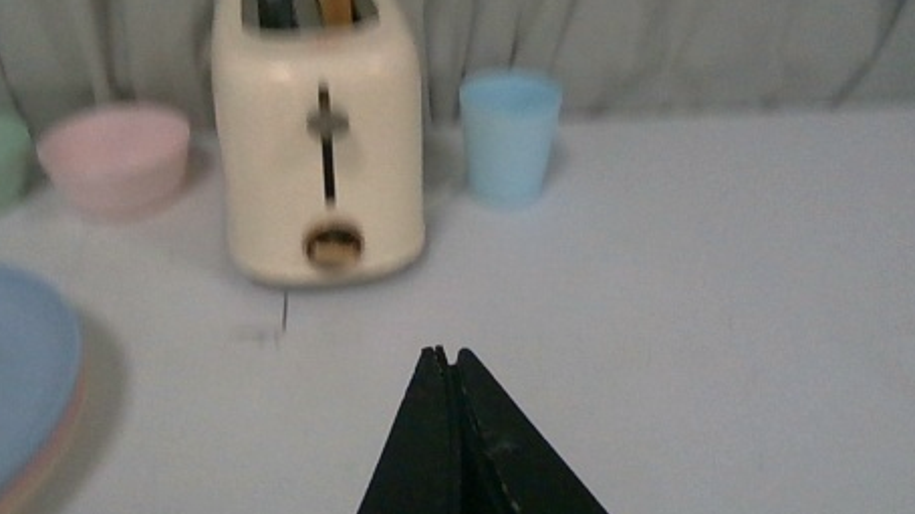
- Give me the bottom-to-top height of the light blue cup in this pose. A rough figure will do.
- approximately 0.08 m
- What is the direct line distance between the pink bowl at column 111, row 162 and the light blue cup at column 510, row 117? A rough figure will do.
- approximately 0.34 m
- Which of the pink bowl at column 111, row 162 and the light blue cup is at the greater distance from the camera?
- the pink bowl
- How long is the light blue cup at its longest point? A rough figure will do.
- approximately 0.11 m
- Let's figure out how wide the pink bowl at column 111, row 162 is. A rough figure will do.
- approximately 0.11 m
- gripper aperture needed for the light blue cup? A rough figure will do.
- approximately 0.07 m
